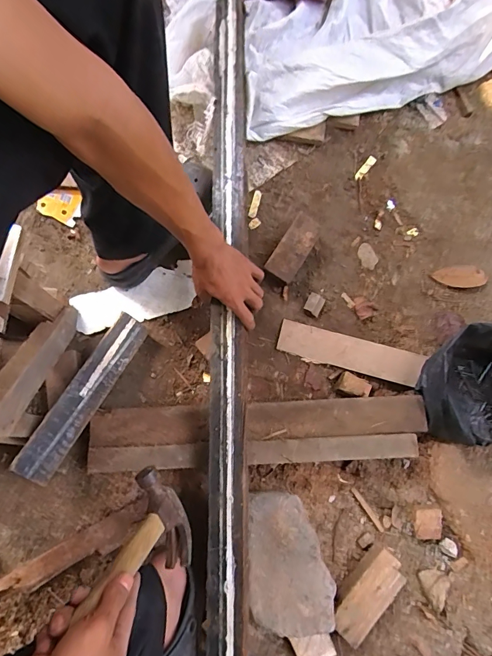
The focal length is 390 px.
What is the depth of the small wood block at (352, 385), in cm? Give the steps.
Edges: (338, 379), (369, 394)
Physical size ≈ 6.3 cm
Apparent size = sqrt((369 - 338)^2 + (394 - 379)^2) = 34 px
Distance from the camera = focal length * physical size / apparent size = 390 * 6.3 / 34 = 72.3 cm
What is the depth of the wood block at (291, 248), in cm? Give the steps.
Edges: (313, 219), (275, 278)
Physical size ≈ 13.0 cm
Apparent size = sqrt((313 - 275)^2 + (278 - 219)^2) = 70 px
Distance from the camera = focal length * physical size / apparent size = 390 * 13.0 / 70 = 72.4 cm
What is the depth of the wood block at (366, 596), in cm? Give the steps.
Edges: (394, 556), (337, 633)
Physical size ≈ 15.2 cm
Apparent size = sqrt((394 - 337)^2 + (633 - 556)^2) = 96 px
Distance from the camera = focal length * physical size / apparent size = 390 * 15.2 / 96 = 61.8 cm
